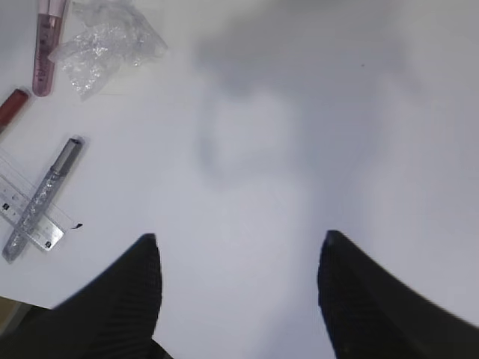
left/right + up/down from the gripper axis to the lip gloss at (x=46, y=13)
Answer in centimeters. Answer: 15.7cm left, 6.1cm up
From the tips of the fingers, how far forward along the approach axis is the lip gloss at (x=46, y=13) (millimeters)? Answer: 242mm
